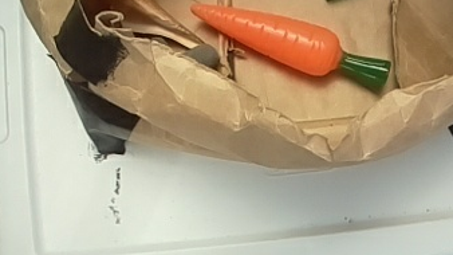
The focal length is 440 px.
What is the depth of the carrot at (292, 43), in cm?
28.0
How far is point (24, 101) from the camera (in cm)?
30.4
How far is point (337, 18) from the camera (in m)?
0.29
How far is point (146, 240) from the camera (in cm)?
29.2
